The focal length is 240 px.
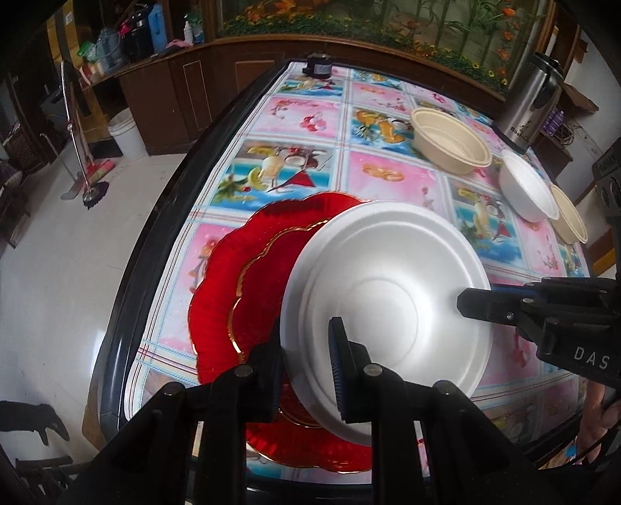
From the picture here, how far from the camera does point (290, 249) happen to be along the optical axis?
19.2 centimetres

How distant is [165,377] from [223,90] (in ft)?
4.964

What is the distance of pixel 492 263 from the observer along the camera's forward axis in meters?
0.232

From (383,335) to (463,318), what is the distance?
5.8cm

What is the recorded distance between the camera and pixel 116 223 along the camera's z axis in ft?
3.568

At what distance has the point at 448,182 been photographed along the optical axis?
28.6cm

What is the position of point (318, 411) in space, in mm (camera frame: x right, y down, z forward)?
(4, 69, 95)

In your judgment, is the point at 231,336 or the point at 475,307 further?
the point at 231,336

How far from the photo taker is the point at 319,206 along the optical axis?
19.8 centimetres

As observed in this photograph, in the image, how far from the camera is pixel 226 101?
3.834 feet

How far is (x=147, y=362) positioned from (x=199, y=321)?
87 mm

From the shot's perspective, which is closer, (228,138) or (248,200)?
(248,200)

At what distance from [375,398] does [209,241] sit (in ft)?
0.668

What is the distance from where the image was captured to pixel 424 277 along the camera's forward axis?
149 mm

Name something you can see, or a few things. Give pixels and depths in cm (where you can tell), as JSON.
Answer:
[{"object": "table", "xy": [294, 120], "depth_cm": 32.3}, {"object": "beige bowl", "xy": [450, 143], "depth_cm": 33.3}, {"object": "steel thermos", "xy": [532, 101]}, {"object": "white foam bowl", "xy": [528, 190]}, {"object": "white foam plate", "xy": [388, 306], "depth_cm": 15.1}]

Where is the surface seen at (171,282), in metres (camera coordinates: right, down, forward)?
(-0.130, 0.019, 0.196)

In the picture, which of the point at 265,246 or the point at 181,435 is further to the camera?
the point at 265,246

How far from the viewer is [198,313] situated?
14.3 cm
